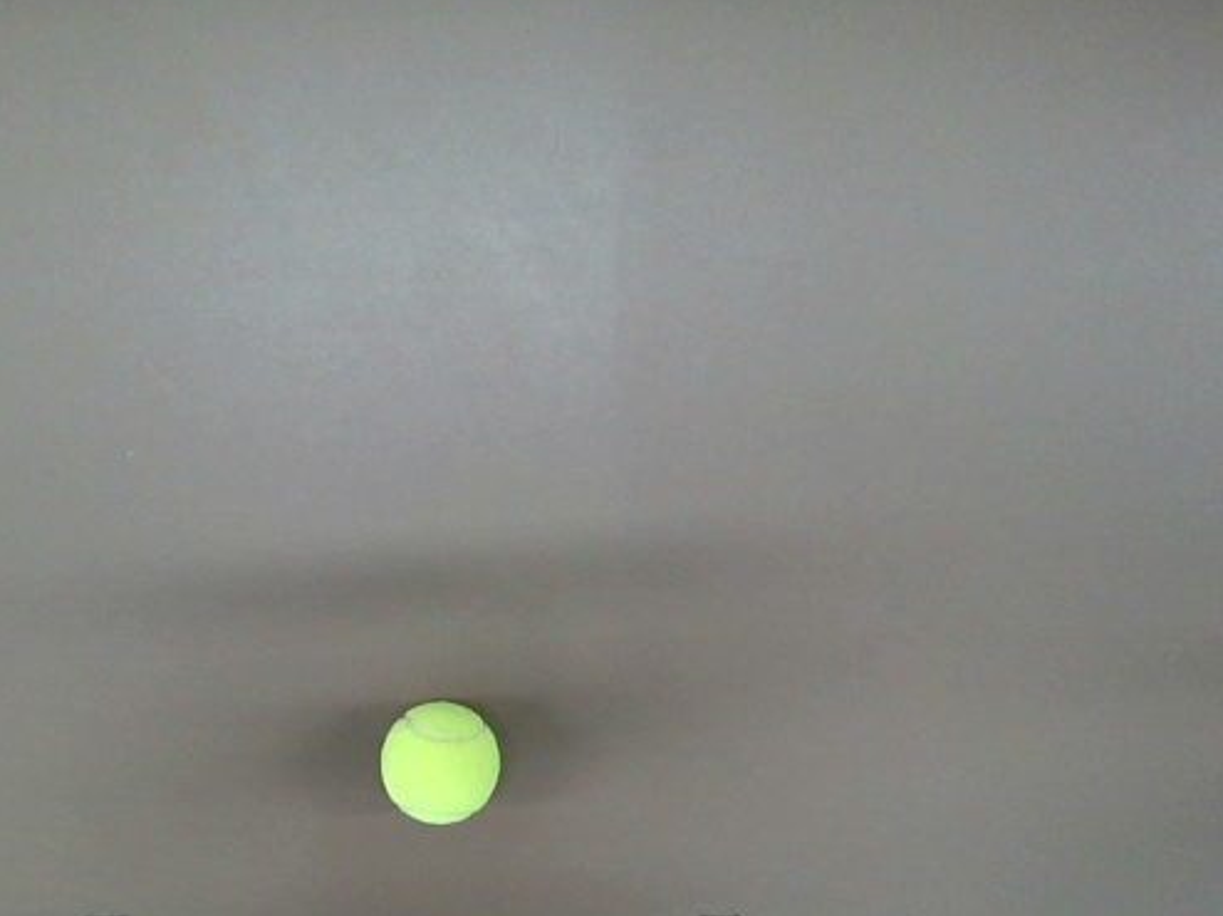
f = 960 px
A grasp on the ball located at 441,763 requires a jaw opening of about 0.062m.
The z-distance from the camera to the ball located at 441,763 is 0.481m.
